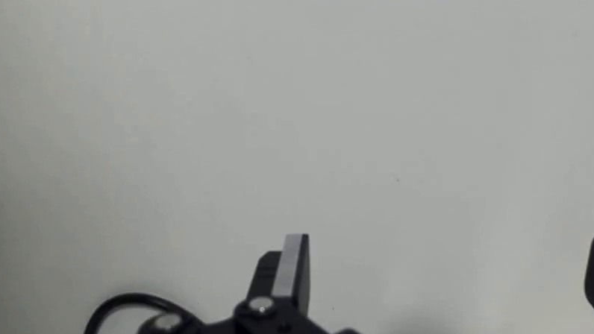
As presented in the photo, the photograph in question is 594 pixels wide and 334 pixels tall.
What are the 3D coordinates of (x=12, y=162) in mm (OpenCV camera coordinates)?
(-160, -2, 307)

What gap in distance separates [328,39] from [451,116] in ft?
0.240

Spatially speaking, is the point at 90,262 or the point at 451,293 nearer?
the point at 451,293

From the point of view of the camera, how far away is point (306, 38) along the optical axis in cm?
25.4

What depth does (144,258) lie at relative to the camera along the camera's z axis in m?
0.320

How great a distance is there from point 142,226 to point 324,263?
0.110m

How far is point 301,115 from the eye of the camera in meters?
0.269

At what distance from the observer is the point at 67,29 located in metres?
0.272

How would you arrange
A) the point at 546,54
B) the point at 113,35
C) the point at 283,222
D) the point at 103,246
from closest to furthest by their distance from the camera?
the point at 546,54 → the point at 113,35 → the point at 283,222 → the point at 103,246

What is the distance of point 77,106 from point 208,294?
132mm

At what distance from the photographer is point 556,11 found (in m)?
0.230

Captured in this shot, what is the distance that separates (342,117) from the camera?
265 millimetres

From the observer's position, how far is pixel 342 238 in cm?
29.2

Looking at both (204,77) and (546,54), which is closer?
(546,54)

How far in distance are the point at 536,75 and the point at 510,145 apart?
0.037 meters

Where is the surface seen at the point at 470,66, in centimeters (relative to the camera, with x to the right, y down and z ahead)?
(8.5, -4.9, 24.5)

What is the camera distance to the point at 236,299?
0.321 meters
